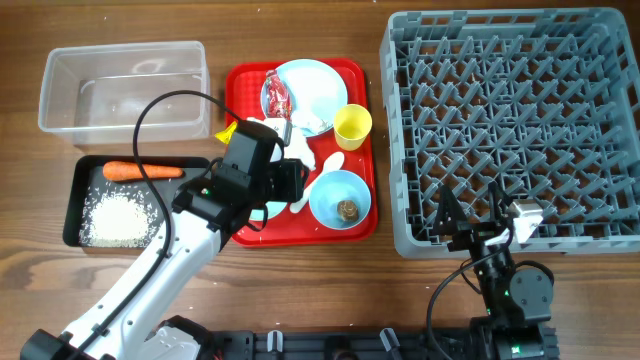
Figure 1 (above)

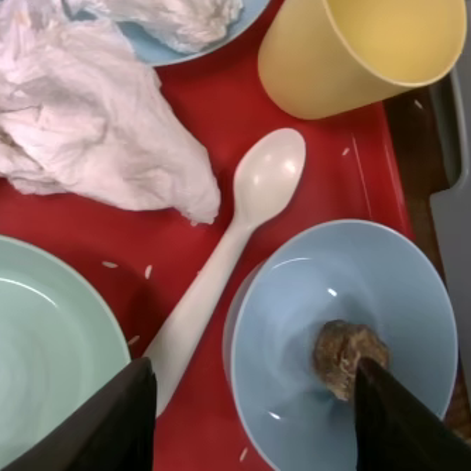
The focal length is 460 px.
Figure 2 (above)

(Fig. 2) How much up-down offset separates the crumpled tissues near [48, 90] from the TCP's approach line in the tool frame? 3.9 centimetres up
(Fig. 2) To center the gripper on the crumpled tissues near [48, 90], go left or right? Left
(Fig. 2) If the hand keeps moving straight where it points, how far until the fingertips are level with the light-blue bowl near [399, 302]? 12.8 centimetres
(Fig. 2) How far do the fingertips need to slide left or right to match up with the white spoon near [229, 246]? 1.4 centimetres left
